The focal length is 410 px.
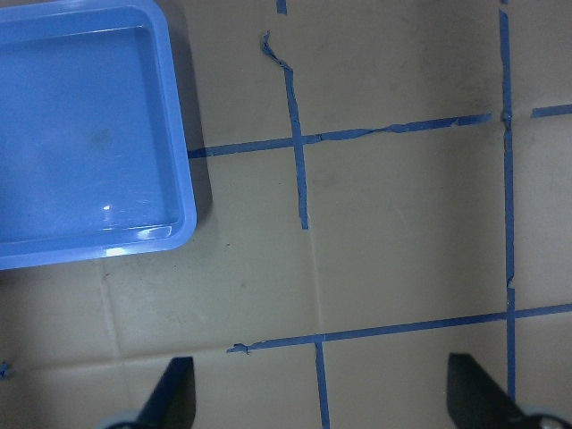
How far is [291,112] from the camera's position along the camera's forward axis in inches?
18.10

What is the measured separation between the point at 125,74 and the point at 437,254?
0.410 m

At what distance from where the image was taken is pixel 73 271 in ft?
1.597

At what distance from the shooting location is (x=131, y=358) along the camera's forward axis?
1.667ft

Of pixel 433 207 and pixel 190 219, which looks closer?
pixel 190 219

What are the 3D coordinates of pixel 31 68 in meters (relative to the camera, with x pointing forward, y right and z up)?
(0.446, -0.282, 0.156)

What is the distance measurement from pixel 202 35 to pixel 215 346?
14.20 inches

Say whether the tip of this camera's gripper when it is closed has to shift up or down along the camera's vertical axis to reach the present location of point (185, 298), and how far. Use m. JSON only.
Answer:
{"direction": "down", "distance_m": 0.045}

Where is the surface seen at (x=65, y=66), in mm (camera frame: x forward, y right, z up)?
(446, -245, 158)

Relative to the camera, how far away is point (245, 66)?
17.73 inches

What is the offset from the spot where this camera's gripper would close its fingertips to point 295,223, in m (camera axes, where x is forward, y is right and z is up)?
(0.322, -0.006, 0.046)

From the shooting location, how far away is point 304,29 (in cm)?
44.4

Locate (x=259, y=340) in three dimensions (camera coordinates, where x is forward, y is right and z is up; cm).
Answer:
(50.7, -3.9, -15.8)

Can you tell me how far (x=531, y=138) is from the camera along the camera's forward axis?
47.1 centimetres

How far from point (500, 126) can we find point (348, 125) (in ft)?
0.567

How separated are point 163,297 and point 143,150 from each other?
6.86 inches

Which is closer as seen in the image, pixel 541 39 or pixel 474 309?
pixel 541 39

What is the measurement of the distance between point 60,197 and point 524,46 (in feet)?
1.792

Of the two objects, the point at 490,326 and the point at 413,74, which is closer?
the point at 413,74

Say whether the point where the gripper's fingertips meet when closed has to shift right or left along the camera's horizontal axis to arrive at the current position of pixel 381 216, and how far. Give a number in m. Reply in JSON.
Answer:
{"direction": "right", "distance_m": 0.094}

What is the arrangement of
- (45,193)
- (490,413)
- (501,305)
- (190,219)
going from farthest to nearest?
(501,305)
(45,193)
(190,219)
(490,413)

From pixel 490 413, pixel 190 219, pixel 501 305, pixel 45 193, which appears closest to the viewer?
pixel 490 413

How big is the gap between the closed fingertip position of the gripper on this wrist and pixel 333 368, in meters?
0.383

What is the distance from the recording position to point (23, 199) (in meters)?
0.471

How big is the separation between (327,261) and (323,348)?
0.365 ft

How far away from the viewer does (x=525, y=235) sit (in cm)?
49.1

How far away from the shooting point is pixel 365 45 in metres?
0.448
